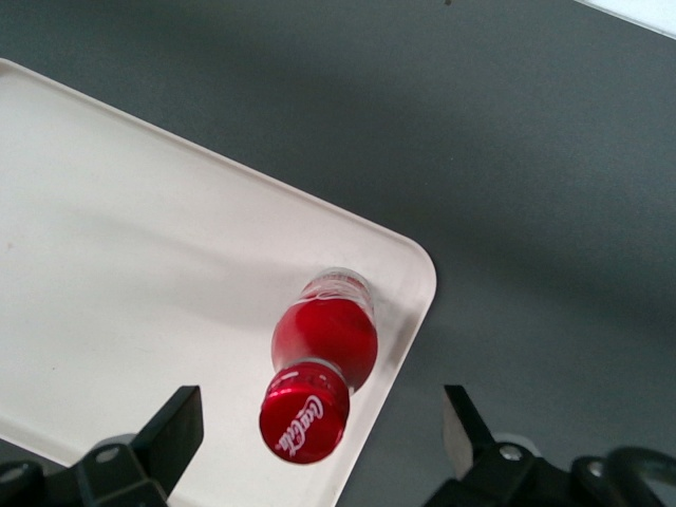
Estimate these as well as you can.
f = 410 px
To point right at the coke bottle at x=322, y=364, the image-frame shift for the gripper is up.
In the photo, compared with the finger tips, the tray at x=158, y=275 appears higher.
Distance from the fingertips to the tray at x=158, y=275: 0.205 metres.
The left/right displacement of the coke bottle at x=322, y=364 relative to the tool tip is 0.003 metres right.
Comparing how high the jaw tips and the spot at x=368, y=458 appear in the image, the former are higher.
